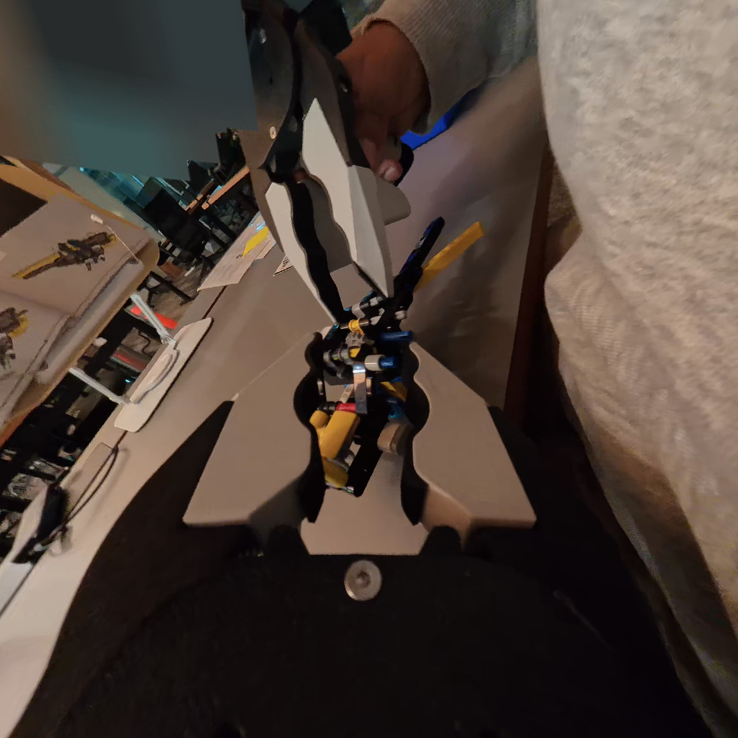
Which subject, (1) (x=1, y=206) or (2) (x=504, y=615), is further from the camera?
(1) (x=1, y=206)

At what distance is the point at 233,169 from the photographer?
2.271 metres

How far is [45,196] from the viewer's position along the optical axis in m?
0.448

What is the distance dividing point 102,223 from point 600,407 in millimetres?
636

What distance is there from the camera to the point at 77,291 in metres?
0.407

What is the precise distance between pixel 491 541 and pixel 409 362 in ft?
0.236

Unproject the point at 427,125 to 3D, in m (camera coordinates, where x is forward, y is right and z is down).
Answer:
(0.225, 0.043, -0.177)

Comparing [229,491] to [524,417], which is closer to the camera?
[229,491]

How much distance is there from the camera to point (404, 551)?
0.494ft

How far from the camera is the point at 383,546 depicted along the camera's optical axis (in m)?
0.158

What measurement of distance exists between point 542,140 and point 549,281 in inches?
9.79

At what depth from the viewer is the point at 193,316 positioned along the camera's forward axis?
0.673m

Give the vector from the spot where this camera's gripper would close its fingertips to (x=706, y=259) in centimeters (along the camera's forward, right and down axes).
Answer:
(-10.3, 5.4, -0.3)

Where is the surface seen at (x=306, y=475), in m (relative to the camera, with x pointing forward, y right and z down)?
(0.072, -0.015, 0.025)

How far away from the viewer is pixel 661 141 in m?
0.052

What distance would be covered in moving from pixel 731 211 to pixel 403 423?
0.395 feet

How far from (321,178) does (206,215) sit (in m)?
5.058

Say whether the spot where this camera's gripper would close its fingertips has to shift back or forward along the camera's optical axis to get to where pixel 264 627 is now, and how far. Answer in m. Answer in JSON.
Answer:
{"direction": "back", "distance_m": 0.108}

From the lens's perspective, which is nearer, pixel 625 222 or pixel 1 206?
pixel 625 222

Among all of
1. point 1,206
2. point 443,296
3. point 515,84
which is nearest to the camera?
point 443,296

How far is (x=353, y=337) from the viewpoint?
6.86 inches

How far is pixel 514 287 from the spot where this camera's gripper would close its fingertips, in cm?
10.9

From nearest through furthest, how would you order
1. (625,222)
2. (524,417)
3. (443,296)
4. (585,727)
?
1. (585,727)
2. (625,222)
3. (524,417)
4. (443,296)

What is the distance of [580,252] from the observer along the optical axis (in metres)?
0.087

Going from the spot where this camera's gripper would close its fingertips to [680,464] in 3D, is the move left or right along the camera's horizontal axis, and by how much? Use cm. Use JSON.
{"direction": "right", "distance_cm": 5.5}

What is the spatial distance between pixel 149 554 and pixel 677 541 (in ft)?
0.356

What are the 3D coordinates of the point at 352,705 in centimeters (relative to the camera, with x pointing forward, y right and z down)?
(3.8, -0.2, 4.2)
